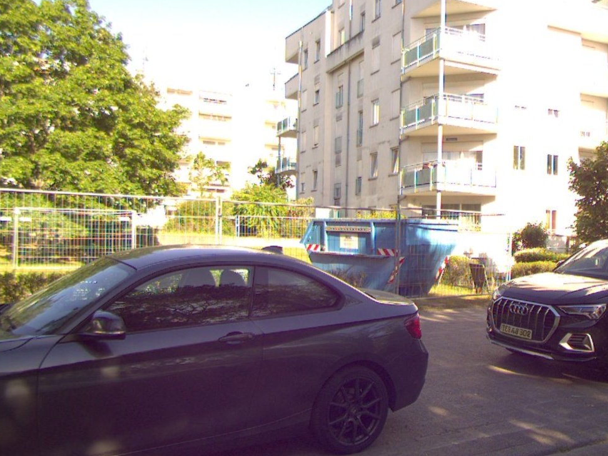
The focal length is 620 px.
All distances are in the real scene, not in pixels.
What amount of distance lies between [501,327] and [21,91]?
20642 millimetres

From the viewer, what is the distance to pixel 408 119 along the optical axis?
28.4m

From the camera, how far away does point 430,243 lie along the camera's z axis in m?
13.7

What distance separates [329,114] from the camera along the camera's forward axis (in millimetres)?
39765

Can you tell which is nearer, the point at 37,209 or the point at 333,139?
the point at 37,209

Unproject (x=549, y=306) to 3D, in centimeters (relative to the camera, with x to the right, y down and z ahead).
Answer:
(275, 84, 662)

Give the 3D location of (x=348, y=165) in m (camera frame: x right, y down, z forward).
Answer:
(2.72, -3.57, 36.77)

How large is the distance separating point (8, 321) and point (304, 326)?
181 centimetres

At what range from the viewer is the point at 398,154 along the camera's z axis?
29996 millimetres

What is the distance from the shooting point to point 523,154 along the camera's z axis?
2848 cm

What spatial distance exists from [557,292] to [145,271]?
4.70 meters

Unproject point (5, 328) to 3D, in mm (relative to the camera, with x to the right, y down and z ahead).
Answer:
(-1649, 542, 3607)

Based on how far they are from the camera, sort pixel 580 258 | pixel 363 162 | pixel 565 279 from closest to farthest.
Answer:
pixel 565 279
pixel 580 258
pixel 363 162

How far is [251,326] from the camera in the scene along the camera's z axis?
413 centimetres

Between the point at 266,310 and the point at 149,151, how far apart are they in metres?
20.5

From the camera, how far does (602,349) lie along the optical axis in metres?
6.38

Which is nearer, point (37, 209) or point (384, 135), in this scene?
point (37, 209)

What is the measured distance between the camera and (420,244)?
13.5 meters

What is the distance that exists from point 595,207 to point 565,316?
13350 millimetres

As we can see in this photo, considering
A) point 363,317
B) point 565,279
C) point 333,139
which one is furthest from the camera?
point 333,139

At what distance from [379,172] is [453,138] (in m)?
4.74

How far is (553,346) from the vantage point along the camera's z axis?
649 cm

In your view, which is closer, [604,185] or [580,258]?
[580,258]
